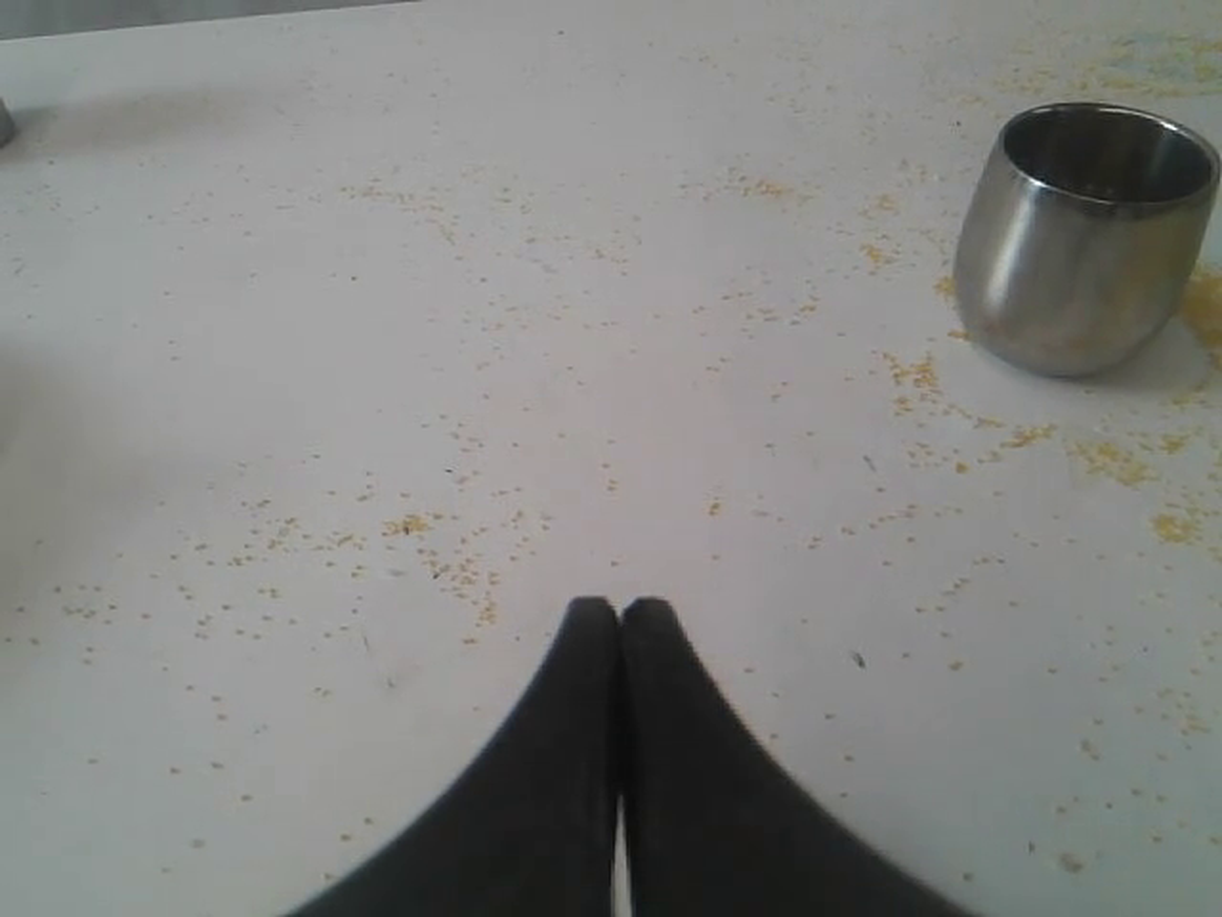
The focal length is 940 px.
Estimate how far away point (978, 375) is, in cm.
34.6
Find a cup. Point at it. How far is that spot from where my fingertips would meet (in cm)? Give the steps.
Where the fingertips would meet: pixel (621, 667), depth ≈ 12.0 cm
Cup: pixel (1087, 234), depth ≈ 29.5 cm
Forward = object depth - fingertip depth = 29.5 - 12.0 = 17.5 cm
Right of the fingertips ≈ 14.7 cm
Down from the fingertips ≈ -8.9 cm
Total distance = sqrt(forward^2 + right^2 + down^2) = sqrt(17.5^2 + 14.7^2 + (-8.9)^2) = 24.5 cm
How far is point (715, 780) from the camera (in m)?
0.08
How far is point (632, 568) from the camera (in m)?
0.29
